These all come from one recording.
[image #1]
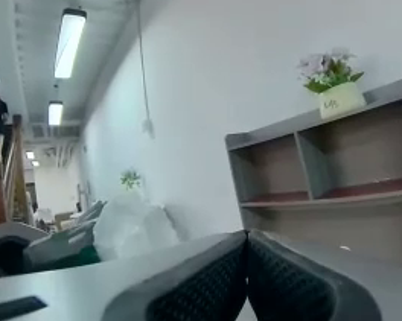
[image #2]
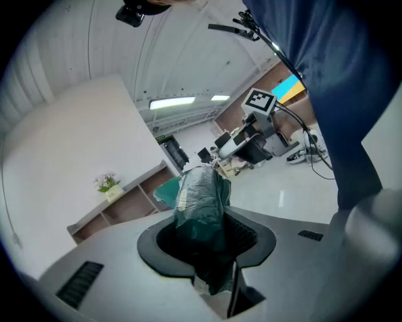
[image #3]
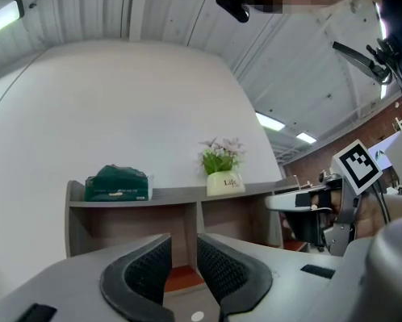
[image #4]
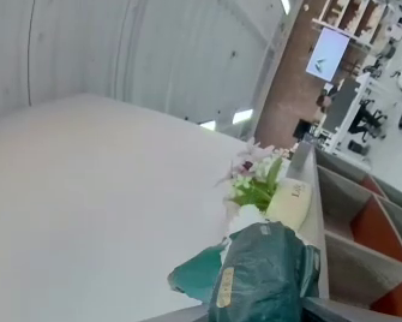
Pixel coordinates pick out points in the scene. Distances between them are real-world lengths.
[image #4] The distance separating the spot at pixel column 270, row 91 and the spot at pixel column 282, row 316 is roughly 5.3 meters.
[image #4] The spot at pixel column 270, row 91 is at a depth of 4.7 meters.
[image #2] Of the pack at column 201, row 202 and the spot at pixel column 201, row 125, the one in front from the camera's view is the pack at column 201, row 202.
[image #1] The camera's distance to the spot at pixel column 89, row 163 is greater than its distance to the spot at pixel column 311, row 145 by 3.7 meters.
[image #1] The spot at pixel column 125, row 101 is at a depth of 2.3 meters.
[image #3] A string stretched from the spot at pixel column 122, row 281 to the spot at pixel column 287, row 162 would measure 5.6 meters.
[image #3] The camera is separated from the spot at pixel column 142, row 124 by 0.5 meters.
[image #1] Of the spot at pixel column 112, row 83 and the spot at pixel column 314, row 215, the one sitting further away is the spot at pixel column 112, row 83.
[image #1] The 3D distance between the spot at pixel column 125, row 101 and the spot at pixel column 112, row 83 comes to 0.6 meters.
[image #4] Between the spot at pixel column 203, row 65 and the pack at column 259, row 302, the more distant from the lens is the spot at pixel column 203, row 65.
